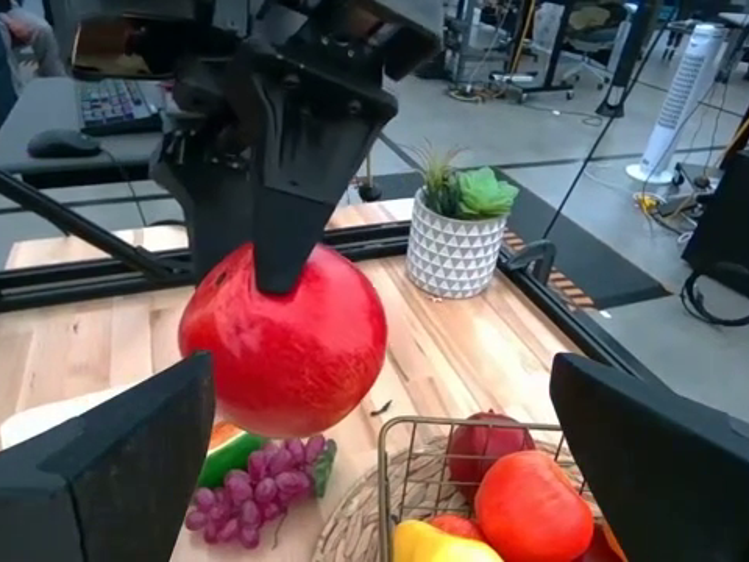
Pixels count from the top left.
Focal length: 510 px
* **required gripper move to reach the basket at (404, 490):** Right: 43 mm, down: 275 mm, forward: 261 mm.
* **sideways offset of the red apple at (294, 344) from fingertips:** Left: 28 mm.
* **the red apple at (294, 344) approach depth from the jaw tips:** 62 mm.
